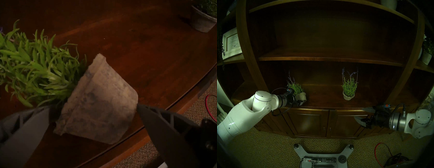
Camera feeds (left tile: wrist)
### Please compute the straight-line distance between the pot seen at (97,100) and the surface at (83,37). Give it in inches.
Looks like 9 inches.

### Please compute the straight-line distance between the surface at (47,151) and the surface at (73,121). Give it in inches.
Looks like 4 inches.

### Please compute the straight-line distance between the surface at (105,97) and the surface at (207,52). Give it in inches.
Looks like 12 inches.

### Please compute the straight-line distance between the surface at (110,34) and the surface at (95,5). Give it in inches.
Looks like 3 inches.

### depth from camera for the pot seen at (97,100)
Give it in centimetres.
Maybe 9 centimetres.

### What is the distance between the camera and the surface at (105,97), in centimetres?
Roughly 9 centimetres.

